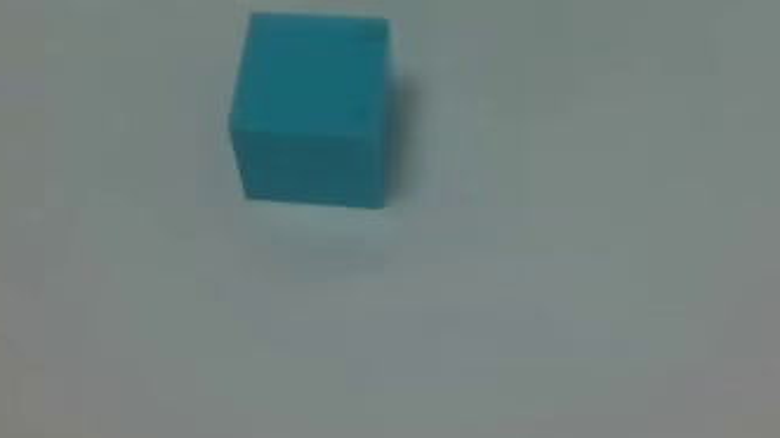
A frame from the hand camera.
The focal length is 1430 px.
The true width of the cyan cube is 0.042 meters.
